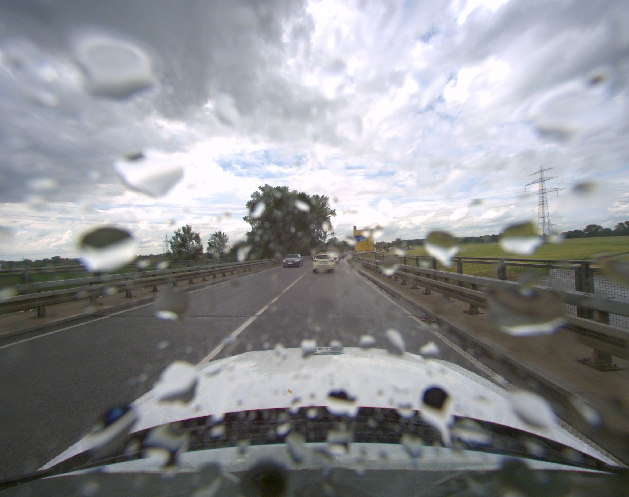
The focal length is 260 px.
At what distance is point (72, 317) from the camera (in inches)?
246

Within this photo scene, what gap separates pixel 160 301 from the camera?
8.61 meters

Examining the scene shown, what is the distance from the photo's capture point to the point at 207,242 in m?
62.2

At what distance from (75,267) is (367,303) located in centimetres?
912

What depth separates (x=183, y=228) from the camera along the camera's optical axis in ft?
160

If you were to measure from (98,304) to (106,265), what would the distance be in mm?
2189

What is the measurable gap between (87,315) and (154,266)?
5.63m

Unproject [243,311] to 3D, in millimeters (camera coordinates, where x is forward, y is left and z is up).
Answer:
(6924, 1878, -1650)

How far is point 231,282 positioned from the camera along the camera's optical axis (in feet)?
44.8

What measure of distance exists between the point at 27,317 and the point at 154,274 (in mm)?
4112

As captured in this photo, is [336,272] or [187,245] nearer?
[336,272]

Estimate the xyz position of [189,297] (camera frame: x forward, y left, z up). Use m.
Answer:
(9.26, 4.41, -1.72)

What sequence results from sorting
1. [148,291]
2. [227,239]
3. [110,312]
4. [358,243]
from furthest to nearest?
1. [227,239]
2. [358,243]
3. [148,291]
4. [110,312]

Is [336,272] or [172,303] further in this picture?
[336,272]

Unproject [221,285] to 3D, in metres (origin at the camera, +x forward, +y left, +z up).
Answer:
(12.78, 4.54, -1.78)

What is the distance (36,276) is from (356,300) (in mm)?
8973

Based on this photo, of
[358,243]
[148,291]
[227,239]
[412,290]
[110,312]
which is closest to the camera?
[110,312]

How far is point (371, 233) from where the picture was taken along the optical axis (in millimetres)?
53775

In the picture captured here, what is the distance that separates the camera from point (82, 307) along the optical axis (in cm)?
742

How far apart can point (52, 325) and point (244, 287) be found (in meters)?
6.63

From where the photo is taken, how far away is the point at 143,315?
6645 mm

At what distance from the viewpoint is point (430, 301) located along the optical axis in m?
7.10

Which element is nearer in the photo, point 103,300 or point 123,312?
point 123,312
